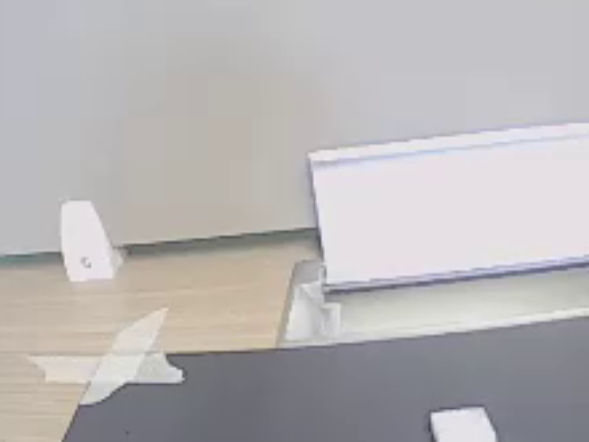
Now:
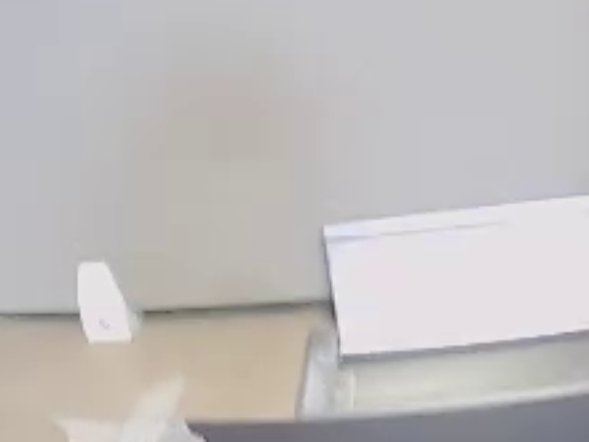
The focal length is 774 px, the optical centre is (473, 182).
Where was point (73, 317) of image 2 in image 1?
[56, 257]
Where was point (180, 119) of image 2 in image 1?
[169, 48]
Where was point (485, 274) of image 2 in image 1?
[477, 202]
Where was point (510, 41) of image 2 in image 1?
out of view
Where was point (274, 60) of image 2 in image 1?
out of view
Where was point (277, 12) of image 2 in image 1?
out of view
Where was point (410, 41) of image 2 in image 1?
out of view
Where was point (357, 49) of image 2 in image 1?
out of view
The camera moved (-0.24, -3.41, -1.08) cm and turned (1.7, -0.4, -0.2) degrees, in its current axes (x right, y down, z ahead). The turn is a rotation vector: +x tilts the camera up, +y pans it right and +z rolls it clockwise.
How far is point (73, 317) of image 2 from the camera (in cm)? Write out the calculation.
Same point in image 1: (56, 257)
Lens distortion: too large to triangulate
Estimated depth ≈ 53.7 cm
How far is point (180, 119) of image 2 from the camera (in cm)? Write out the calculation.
Same point in image 1: (169, 48)
Lens distortion: too large to triangulate
Estimated depth ≈ 48.4 cm
